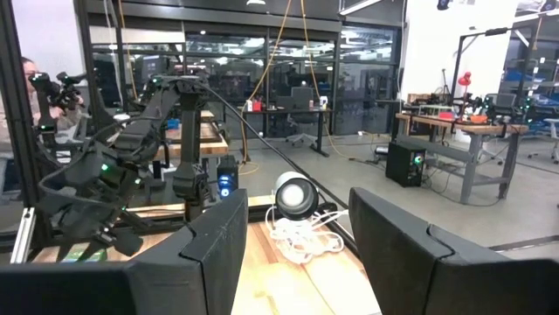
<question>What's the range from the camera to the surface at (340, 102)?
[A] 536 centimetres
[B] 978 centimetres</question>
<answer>A</answer>
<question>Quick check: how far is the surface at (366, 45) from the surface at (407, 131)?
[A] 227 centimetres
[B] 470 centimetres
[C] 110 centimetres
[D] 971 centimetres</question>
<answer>A</answer>
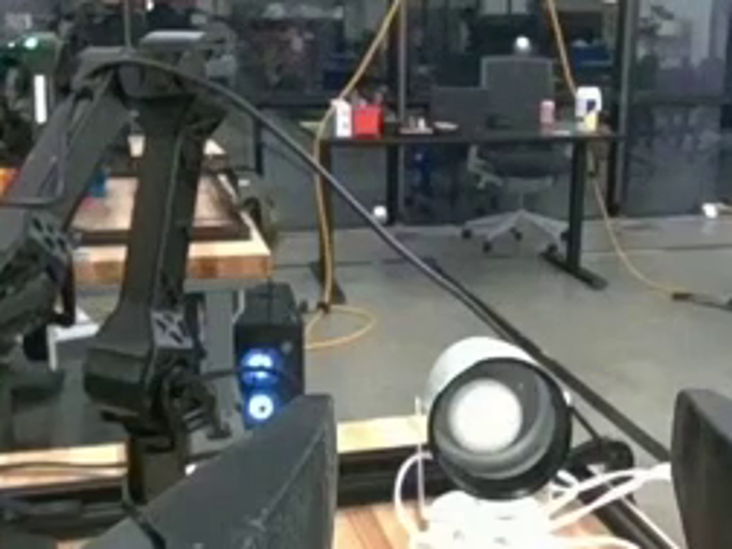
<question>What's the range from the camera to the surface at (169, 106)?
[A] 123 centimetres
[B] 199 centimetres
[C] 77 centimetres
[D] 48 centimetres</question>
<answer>C</answer>
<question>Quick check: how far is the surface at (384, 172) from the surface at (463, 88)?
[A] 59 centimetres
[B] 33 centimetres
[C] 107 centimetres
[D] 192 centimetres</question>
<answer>A</answer>
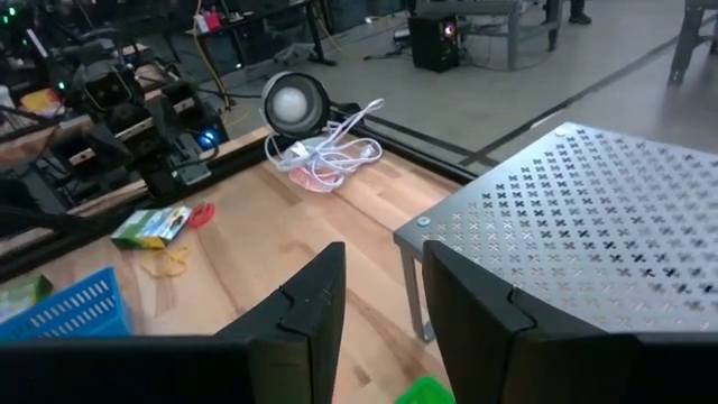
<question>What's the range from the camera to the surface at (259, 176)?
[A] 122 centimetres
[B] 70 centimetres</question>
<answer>B</answer>
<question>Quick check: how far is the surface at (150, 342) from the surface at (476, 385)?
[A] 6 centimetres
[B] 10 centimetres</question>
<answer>A</answer>
